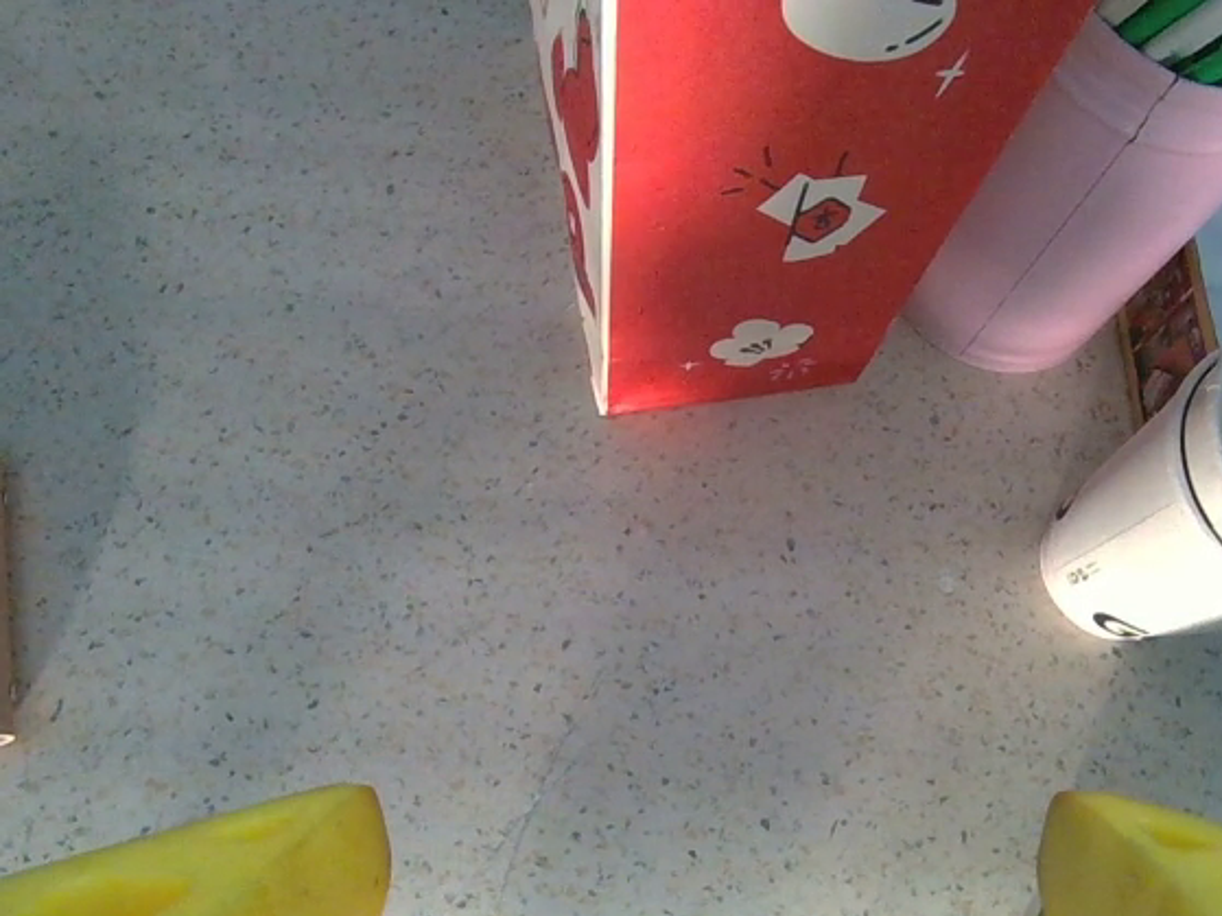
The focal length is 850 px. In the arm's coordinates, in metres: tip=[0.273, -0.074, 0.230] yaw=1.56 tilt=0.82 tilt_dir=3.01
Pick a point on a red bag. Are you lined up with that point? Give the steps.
Red bag: pixel (744, 197)
Where the gripper would land if it went straight down: (635, 829)
Error right in the picture ≈ 0.018 m
Error up in the picture ≈ 0.156 m
Picture right, in the arm's axes = (cos(yaw), sin(yaw)) = (cos(1.56), sin(1.56)) = (0.011, 1.000)
Picture up, in the arm's axes = (-sin(yaw), cos(yaw)) = (-1.000, 0.011)
Move = error right · picture right + error up · picture up = 0.018 · (0.011, 1.000) + 0.156 · (-1.000, 0.011) = (-0.156, 0.020) m
Target = tip + move = (0.273, -0.074) + (-0.156, 0.020) = (0.117, -0.054) m
Length of the move = √((-0.156)² + 0.020²) = 0.157 m
Lined up (within 0.02 m)? 0.157 ≥ 0.02, so no
